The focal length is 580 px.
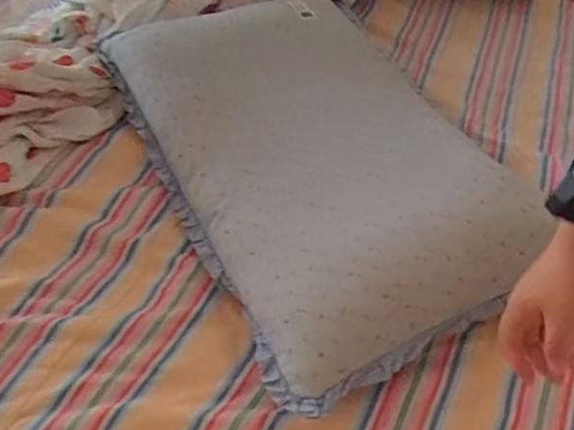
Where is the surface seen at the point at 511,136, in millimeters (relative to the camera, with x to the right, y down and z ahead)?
(373, -131, 983)

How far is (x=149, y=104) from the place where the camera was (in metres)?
0.85

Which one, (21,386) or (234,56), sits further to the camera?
(234,56)

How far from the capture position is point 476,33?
1213 millimetres

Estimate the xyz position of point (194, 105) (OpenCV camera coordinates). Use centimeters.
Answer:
(-13.7, -16.0, 84.6)

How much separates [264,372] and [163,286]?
192 mm

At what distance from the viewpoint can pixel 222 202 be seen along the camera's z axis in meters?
0.76

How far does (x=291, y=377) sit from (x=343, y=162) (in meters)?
0.31

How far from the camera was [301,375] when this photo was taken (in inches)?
23.48

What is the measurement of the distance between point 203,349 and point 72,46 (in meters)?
0.61

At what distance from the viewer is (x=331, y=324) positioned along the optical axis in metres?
0.61

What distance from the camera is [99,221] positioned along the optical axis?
0.79 meters

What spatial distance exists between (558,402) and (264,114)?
522mm

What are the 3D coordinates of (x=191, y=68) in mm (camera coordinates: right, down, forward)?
(-148, -226, 891)

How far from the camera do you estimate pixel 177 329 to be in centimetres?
69.5

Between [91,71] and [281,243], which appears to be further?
[91,71]

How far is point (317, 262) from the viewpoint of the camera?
662 millimetres

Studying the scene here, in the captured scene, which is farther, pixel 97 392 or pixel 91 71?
pixel 91 71

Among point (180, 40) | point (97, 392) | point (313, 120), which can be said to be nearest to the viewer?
point (97, 392)

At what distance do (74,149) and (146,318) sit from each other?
0.33 metres

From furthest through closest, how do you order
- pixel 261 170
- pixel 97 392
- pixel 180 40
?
1. pixel 180 40
2. pixel 261 170
3. pixel 97 392

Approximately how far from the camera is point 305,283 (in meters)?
0.65

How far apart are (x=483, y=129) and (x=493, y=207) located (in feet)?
0.95
